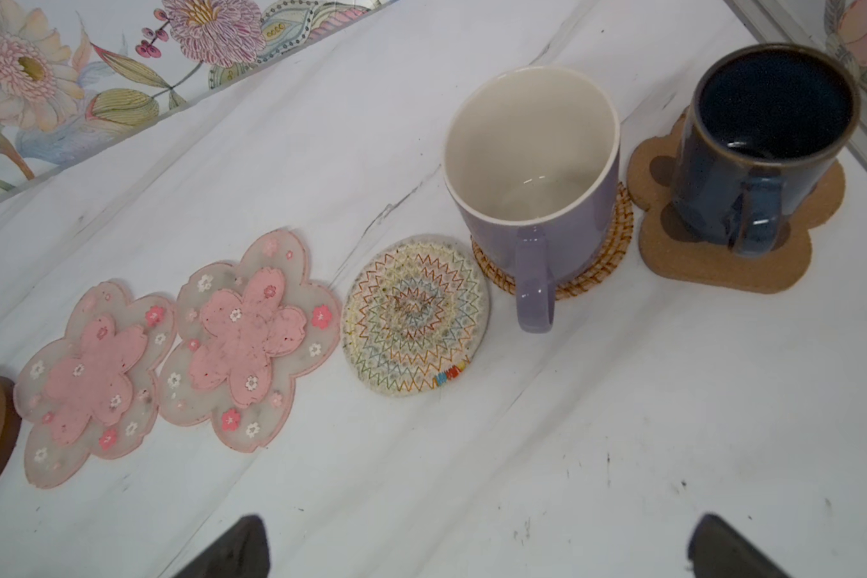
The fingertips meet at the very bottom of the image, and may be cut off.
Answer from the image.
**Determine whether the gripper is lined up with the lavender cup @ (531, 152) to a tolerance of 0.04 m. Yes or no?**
No

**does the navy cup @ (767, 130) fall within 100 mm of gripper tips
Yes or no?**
No

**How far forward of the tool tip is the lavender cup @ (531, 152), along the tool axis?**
Approx. 211 mm

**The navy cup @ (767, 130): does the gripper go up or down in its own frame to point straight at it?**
Up

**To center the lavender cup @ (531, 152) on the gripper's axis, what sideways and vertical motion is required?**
38 mm right / 42 mm up

